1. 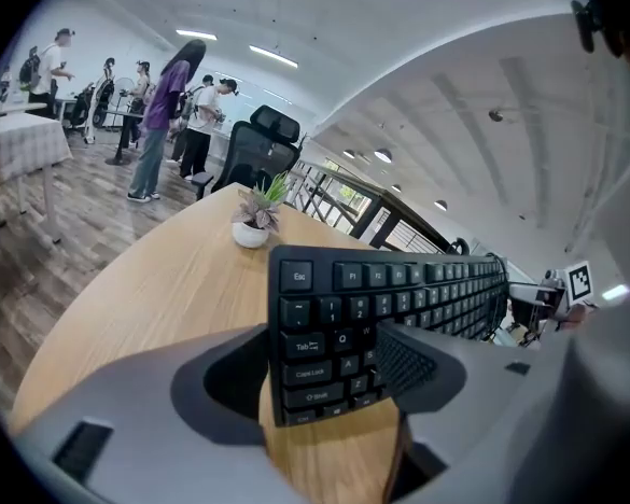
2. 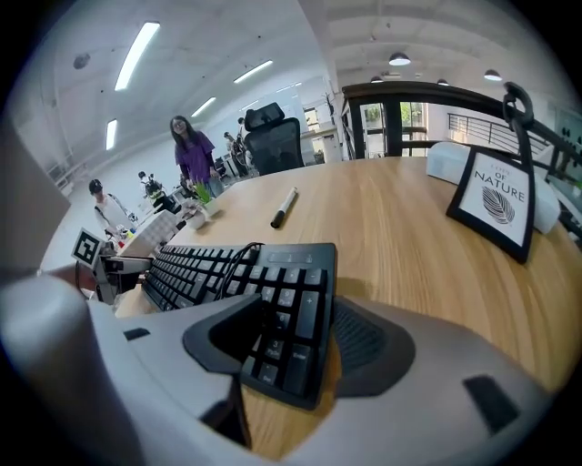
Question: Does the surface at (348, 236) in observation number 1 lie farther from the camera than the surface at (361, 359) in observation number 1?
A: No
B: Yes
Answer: B

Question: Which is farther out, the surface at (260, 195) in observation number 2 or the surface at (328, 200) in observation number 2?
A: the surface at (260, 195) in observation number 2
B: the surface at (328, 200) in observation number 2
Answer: A

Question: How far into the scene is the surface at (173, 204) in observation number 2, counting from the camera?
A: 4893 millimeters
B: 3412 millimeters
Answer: B

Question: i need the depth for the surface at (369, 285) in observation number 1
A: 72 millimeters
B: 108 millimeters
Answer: B

